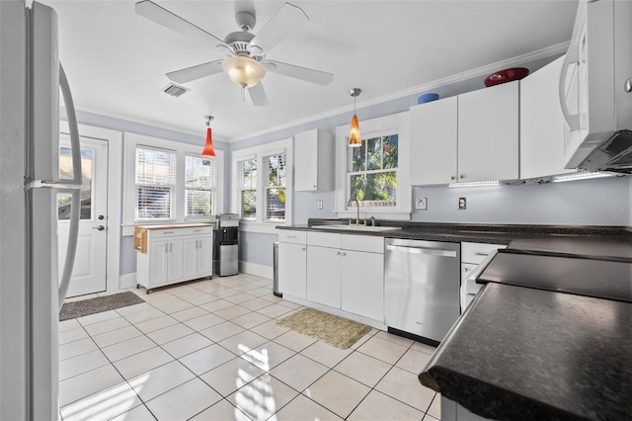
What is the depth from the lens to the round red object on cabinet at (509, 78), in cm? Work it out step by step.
Edge pixels: (483, 81), (529, 70)
Physical size parallel to the image plane ≈ 39.2 cm
Apparent size = √((529 - 483)² + (81 - 70)²) = 47 px
Focal length ≈ 290 px
Depth = focal length · physical size / apparent size = 290 · 39.2 / 47 = 241.9 cm
